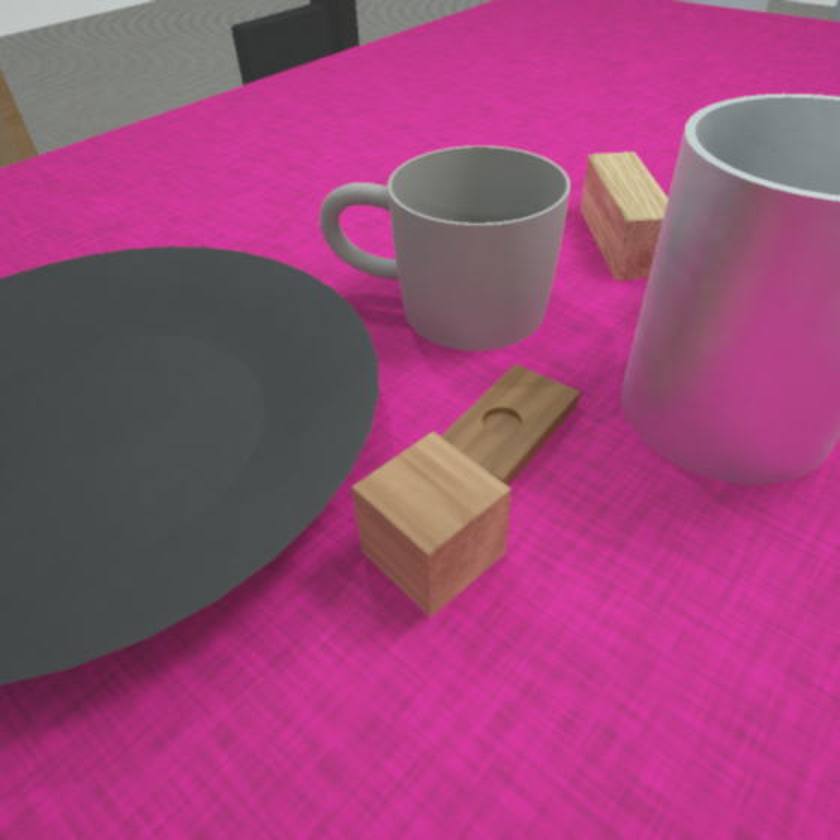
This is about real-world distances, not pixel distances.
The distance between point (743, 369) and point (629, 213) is 5.6 inches.
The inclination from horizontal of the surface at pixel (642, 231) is 90 degrees.
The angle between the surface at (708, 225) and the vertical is 0 degrees.
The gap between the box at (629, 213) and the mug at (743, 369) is 1.1 inches.
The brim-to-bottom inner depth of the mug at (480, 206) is 2.5 inches.
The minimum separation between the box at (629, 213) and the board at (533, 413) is 3.9 inches.
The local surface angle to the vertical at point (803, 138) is 0 degrees.
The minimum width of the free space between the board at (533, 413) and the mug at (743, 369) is 0.7 inches.
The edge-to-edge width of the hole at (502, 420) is 0.6 inches.
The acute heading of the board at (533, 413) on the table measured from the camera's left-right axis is 52 degrees.
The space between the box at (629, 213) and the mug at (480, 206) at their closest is 1.6 inches.
